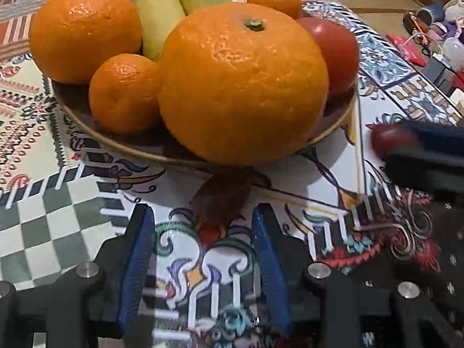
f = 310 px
> Which way, rightward or leftward in the camera's view, must the big orange at (243,92) be slid to knock into the tomato at (337,43)?
[1] leftward
[2] rightward
2
> From the viewpoint of someone looking back toward the camera, is the big orange at (243,92) left of the tomato at (337,43)?
[1] yes
[2] no
2
